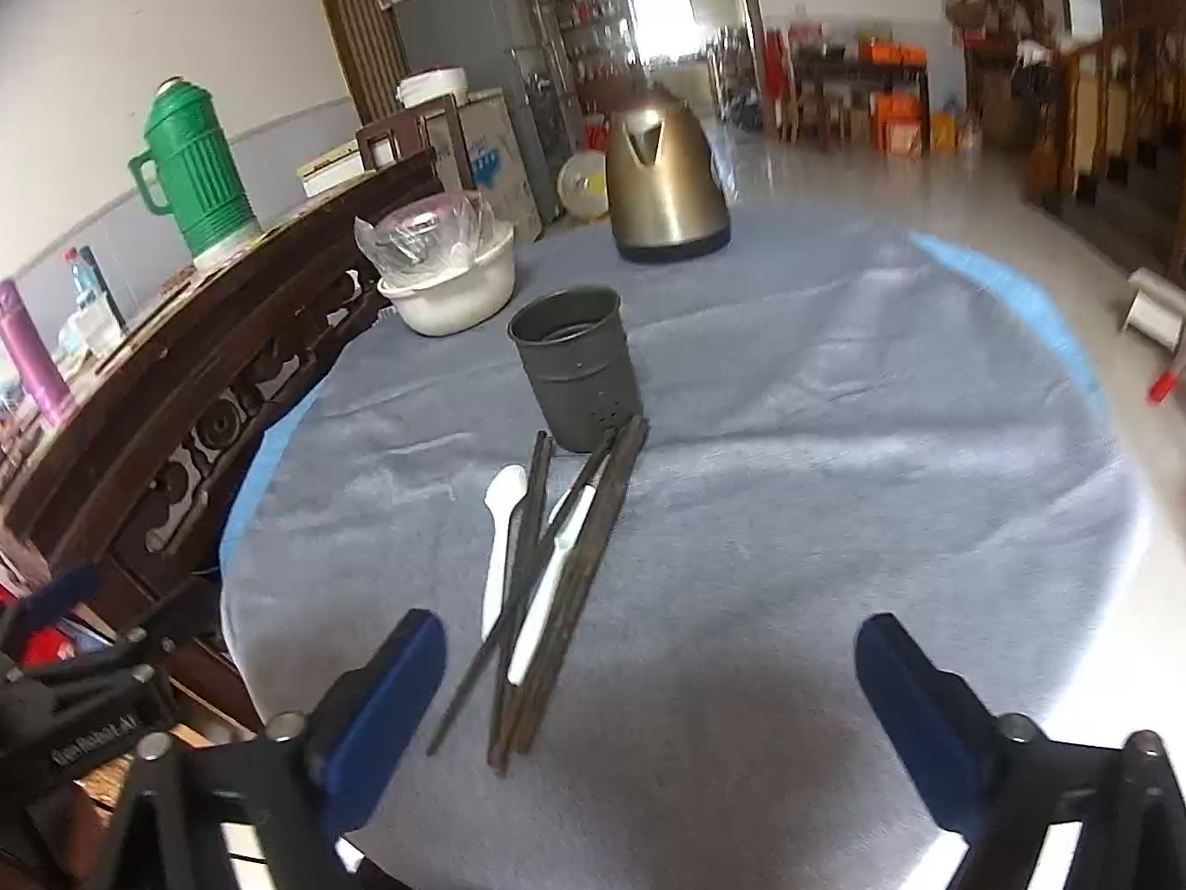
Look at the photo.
farther object (the grey cloth | the brass-coloured kettle):
The brass-coloured kettle.
the plastic-covered white bowl at column 451, row 303 observed depth:
23.0 inches.
camera-nearest of the dark wooden sideboard and the dark metal utensil cup at column 572, row 342:
The dark metal utensil cup.
